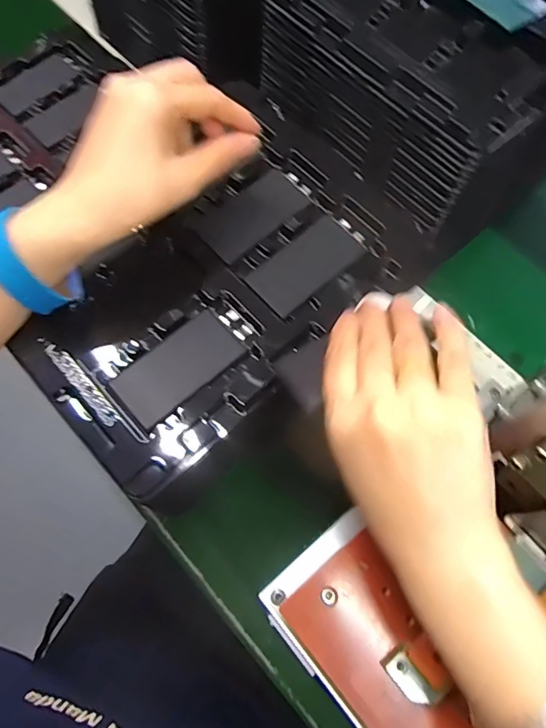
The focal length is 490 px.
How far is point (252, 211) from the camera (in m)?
0.364
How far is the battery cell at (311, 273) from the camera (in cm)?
35.3
